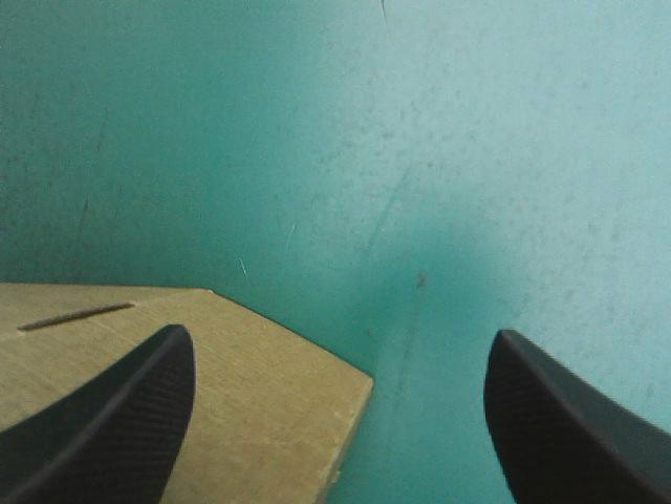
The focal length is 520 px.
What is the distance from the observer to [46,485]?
0.063 meters

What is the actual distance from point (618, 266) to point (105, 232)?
266 millimetres

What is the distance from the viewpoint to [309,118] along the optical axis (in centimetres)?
27.1

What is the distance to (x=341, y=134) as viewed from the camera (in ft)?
0.876

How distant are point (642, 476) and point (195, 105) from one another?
265 mm

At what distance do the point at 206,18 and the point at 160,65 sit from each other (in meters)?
0.036

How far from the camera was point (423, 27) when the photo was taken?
25.9 cm

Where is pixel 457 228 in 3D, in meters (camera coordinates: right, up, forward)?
(0.061, 0.000, 0.255)

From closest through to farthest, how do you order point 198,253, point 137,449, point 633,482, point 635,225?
1. point 633,482
2. point 137,449
3. point 635,225
4. point 198,253

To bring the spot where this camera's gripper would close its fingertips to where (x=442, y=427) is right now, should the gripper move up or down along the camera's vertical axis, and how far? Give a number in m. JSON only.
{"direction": "down", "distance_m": 0.066}

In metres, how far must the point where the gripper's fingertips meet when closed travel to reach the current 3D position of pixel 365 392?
0.124

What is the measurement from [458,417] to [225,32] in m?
0.232

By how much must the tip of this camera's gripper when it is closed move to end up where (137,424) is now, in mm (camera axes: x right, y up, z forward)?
(-36, -3, -30)

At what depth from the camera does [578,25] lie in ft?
0.801

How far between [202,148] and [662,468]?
0.834ft

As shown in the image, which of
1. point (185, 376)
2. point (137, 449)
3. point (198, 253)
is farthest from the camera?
point (198, 253)

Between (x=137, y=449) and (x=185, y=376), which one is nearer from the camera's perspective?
(x=137, y=449)

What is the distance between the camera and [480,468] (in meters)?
0.253

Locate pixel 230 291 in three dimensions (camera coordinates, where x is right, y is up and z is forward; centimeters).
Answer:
(-5.6, -3.4, 28.0)

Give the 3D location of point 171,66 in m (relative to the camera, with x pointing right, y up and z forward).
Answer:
(-0.089, 0.088, 0.287)

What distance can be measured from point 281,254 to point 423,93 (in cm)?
10.9

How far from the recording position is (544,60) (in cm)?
24.7

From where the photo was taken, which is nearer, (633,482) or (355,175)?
(633,482)

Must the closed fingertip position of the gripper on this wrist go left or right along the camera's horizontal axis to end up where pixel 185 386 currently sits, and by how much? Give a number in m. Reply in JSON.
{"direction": "left", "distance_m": 0.034}

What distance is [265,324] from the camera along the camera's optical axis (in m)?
0.264

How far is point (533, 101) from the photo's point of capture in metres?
0.248

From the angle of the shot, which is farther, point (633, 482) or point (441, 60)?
point (441, 60)
